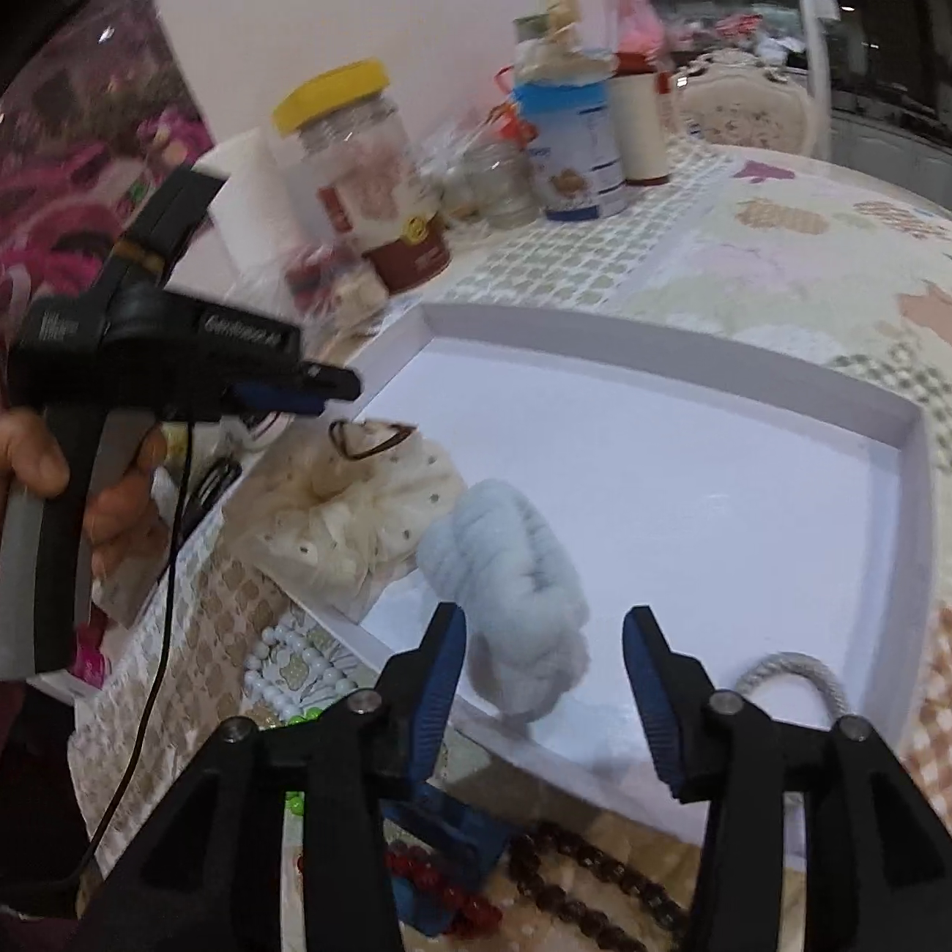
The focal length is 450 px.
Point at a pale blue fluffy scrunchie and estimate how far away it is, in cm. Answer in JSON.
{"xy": [516, 579], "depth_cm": 13.5}
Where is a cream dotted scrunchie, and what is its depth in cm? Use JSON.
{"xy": [355, 513], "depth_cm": 19.5}
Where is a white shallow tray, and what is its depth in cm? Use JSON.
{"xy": [910, 440], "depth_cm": 16.7}
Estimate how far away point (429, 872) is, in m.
0.10
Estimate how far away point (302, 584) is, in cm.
18.0
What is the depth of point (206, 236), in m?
0.31
